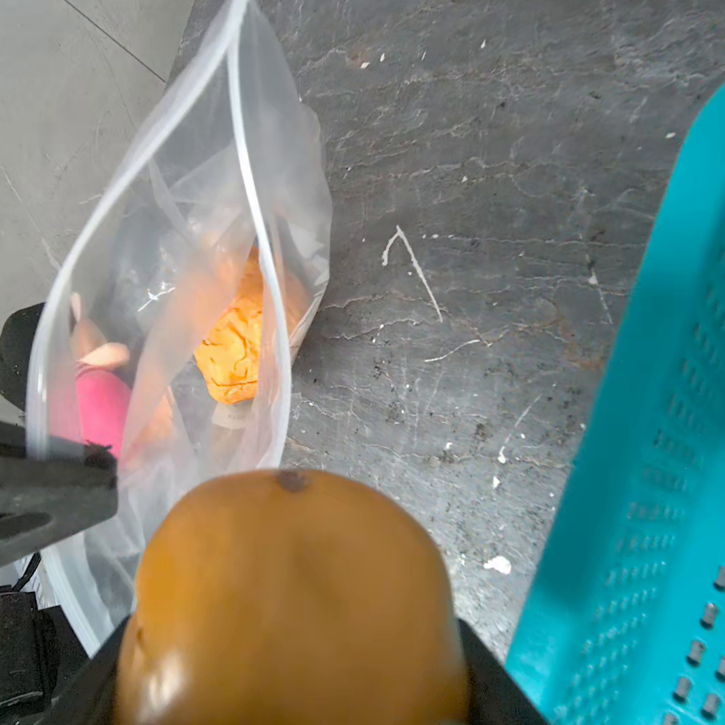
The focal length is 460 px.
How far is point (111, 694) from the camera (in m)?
0.072
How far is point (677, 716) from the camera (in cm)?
18.1
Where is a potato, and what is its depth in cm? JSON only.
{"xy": [288, 625], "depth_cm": 6.5}
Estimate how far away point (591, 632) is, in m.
0.134
